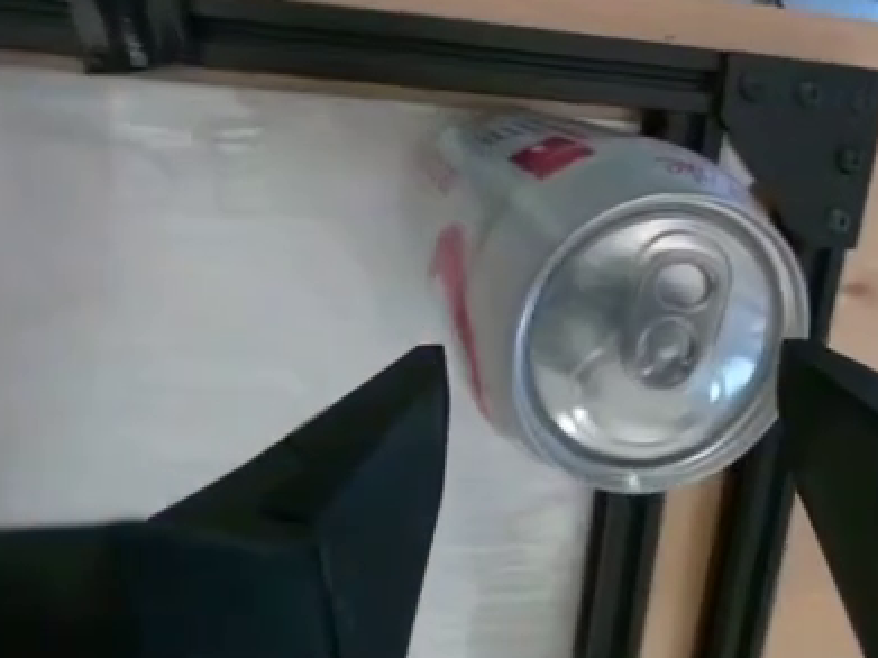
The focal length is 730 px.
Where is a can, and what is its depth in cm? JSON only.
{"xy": [616, 272], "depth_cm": 12.6}
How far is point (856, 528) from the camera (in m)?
0.08
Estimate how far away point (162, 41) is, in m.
0.18
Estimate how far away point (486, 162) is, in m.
0.17
